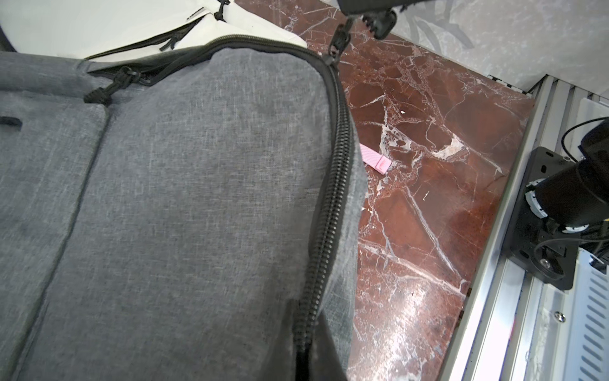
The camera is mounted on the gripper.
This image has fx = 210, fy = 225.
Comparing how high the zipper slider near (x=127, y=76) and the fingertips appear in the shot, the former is higher.
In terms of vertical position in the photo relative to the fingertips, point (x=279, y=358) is further down.
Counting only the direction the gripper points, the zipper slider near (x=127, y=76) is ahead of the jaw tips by 0.144 m.
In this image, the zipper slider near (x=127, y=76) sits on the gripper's left.
